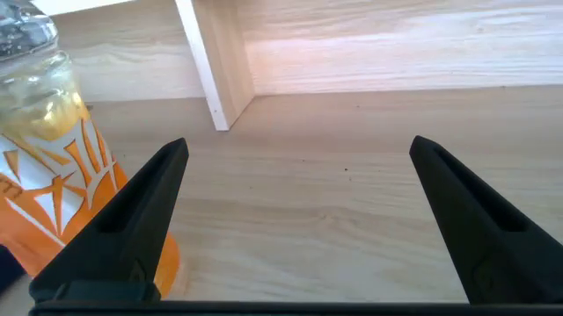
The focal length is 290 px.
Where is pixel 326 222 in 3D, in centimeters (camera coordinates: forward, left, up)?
(21.7, -3.3, -4.8)

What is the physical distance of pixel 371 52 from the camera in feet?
1.175

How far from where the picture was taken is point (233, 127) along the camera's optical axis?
36.1cm

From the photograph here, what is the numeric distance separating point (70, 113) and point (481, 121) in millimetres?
337

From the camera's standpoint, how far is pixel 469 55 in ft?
1.081

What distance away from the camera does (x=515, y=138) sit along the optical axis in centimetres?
25.9

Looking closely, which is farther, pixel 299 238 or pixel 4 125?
pixel 299 238

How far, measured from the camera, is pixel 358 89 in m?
0.389

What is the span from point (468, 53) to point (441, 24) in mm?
48

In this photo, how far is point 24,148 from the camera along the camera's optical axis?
0.340 ft

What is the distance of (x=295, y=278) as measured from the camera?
0.185 m

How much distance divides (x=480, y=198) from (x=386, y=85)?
12.54 inches

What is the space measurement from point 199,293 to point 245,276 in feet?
0.104

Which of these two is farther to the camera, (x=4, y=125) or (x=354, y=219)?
(x=354, y=219)

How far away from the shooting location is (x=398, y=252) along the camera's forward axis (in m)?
0.188

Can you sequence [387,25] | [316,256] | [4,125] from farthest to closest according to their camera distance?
[387,25] → [316,256] → [4,125]

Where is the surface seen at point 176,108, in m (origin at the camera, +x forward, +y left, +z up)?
(0.431, 0.159, 0.077)

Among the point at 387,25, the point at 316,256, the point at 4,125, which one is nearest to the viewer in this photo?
the point at 4,125

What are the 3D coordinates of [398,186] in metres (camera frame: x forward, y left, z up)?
(0.236, -0.095, -0.022)

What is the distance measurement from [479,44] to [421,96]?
7.9 cm

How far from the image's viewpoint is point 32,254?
0.120 metres

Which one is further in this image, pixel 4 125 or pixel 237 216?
pixel 237 216

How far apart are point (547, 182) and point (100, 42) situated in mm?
547
